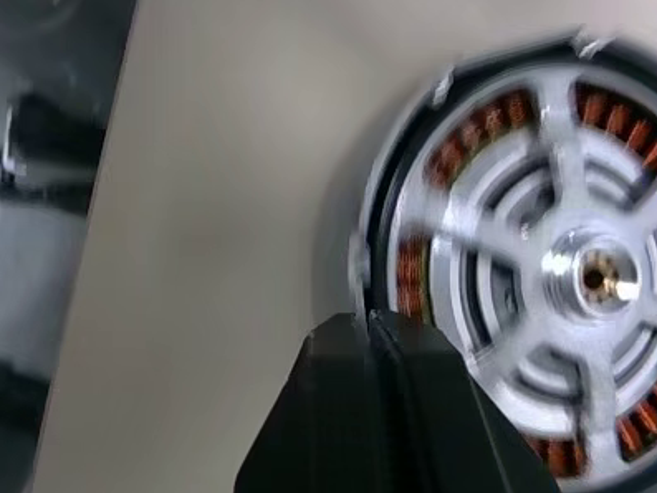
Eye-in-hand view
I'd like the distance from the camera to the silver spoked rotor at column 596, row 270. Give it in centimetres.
14.0 centimetres from the camera.
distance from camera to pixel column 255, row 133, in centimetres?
Estimated at 14.8 centimetres.
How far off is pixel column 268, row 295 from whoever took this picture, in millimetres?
Depth: 145 millimetres.
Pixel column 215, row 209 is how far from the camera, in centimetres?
Its depth is about 14.5 centimetres.
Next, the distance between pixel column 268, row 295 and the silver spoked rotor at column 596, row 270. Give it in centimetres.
Approximately 6.9 centimetres.
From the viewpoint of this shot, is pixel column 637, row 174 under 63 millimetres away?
no
